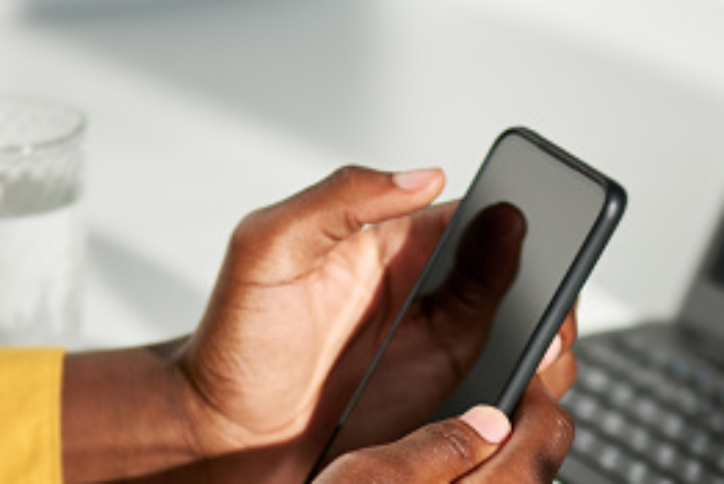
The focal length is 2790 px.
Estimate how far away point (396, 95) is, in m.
1.591
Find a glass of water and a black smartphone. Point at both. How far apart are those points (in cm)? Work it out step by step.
Glass of water: pixel (4, 219), depth ≈ 118.8 cm
Black smartphone: pixel (496, 283), depth ≈ 102.5 cm
Offset in the image plane ≈ 21.3 cm
Depth offset = 118.8 − 102.5 = 16.3 cm
Total distance = √(offset in the image plane² + depth offset²) = √(21.3² + 16.3²) = 26.8 cm
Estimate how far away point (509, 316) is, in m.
1.014
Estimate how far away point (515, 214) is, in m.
1.019
